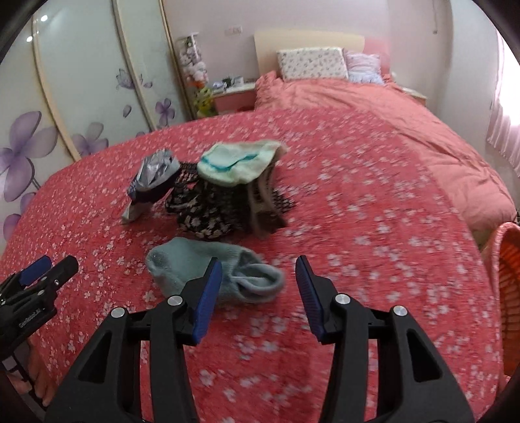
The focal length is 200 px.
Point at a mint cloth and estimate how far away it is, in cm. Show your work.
Location: (237, 163)
Edge pixels: (196, 166), (271, 162)
Span in the image = √((271 − 196)² + (166 − 162)²) = 75 px
Physical span ≈ 6.3 cm
Depth = focal length × physical span / span in the image = 200 × 6.3 / 75 = 16.8 cm
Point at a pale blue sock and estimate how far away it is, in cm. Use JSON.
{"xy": [187, 261], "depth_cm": 14.2}
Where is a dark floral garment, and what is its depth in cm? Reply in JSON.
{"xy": [211, 208], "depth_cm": 16.5}
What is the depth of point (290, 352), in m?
0.106
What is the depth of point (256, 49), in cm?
148.6
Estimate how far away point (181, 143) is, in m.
0.328
